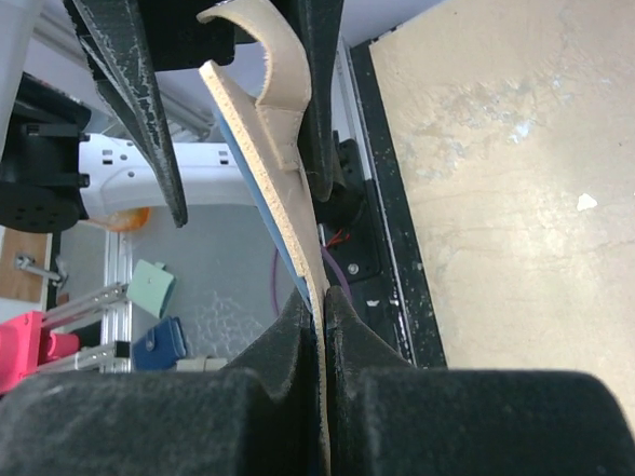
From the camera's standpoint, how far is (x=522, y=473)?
0.029 metres

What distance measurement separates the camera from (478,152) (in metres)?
0.499

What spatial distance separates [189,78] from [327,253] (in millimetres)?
384

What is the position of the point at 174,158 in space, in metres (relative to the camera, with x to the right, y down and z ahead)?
(-0.049, -0.027, 0.146)

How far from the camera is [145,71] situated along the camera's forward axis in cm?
13.5

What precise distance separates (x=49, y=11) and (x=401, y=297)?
0.589m

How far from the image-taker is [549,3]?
0.499 m

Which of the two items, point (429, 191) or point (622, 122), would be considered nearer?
point (622, 122)

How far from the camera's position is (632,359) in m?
0.370

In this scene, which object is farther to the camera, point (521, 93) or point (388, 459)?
point (521, 93)

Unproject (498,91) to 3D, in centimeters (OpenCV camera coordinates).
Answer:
(21.7, -17.6, 50.5)

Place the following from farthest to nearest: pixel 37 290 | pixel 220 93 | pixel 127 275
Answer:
pixel 37 290 → pixel 127 275 → pixel 220 93

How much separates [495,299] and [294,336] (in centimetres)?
40.6

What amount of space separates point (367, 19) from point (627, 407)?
0.582 metres

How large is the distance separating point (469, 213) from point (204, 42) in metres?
0.382

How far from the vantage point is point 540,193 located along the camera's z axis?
0.450m

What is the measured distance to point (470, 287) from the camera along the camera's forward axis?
0.465 m

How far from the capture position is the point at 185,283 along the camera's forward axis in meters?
0.713

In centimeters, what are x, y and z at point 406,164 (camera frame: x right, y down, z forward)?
(11.5, -9.5, 55.0)

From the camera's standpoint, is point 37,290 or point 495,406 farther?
point 37,290

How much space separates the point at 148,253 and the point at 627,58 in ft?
2.492

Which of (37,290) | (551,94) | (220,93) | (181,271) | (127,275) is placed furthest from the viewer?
(37,290)

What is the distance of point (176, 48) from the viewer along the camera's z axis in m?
0.181
